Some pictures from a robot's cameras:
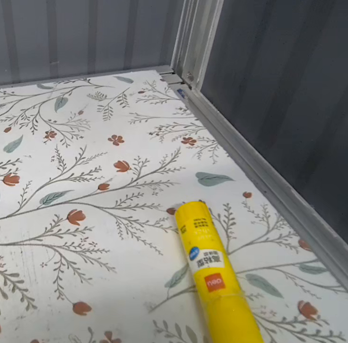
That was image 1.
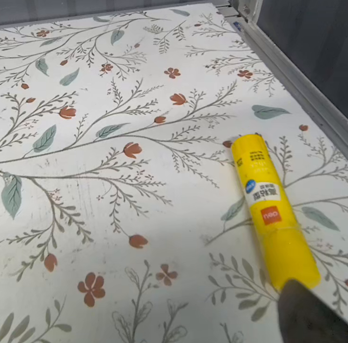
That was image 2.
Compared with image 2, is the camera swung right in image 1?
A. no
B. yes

B.

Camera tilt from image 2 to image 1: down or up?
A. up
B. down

A.

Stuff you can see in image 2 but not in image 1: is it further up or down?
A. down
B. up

A.

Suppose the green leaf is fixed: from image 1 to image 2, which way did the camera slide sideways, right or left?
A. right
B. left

B.

